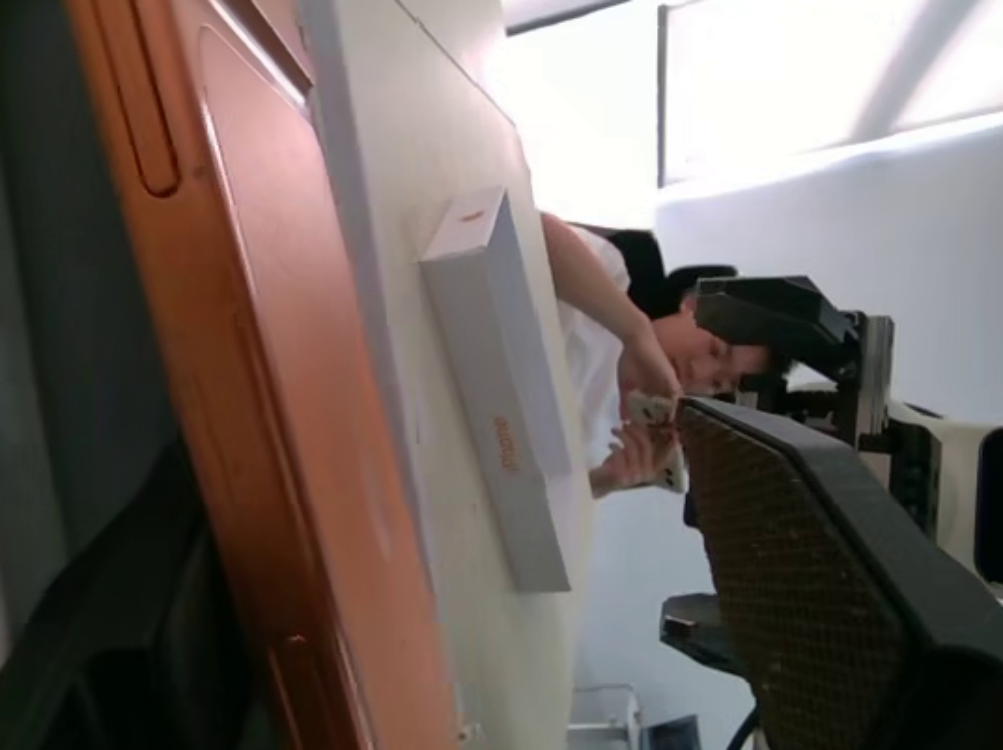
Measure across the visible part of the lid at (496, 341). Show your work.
Actual size ≈ 20.5 cm
Opposite edges: (455, 201), (569, 589)
Apparent size = √((569 − 455)² + (589 − 201)²) = 404 px
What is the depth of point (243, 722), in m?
0.070
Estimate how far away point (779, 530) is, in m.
0.074
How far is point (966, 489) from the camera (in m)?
0.219
